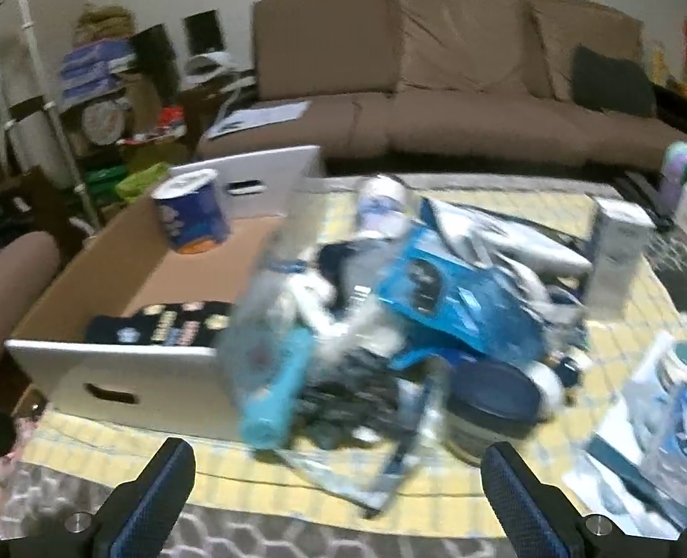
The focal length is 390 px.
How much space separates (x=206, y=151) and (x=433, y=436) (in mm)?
1181

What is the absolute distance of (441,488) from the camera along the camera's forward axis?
0.250 m

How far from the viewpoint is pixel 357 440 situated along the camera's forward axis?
0.958ft

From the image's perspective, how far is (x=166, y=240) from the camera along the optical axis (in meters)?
0.581

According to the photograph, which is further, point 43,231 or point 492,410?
point 43,231

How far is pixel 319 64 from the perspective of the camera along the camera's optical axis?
150.9cm

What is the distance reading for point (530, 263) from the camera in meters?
0.348

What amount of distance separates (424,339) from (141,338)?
0.975ft

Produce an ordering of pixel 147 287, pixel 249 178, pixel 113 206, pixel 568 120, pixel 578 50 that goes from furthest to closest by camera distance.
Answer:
pixel 113 206
pixel 578 50
pixel 568 120
pixel 249 178
pixel 147 287

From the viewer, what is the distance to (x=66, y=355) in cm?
26.2

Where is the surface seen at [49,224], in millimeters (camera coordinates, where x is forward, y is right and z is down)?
(808, -758, -171)

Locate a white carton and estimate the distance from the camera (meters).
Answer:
(619, 256), 0.316 meters

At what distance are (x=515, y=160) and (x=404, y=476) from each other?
1.064 meters

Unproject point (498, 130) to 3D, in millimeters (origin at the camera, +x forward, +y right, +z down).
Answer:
(1051, 456, -454)

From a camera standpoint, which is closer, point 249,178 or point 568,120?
point 249,178

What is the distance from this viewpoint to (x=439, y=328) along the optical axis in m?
0.297

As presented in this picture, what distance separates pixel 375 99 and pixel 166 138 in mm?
771

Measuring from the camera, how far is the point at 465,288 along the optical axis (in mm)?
308
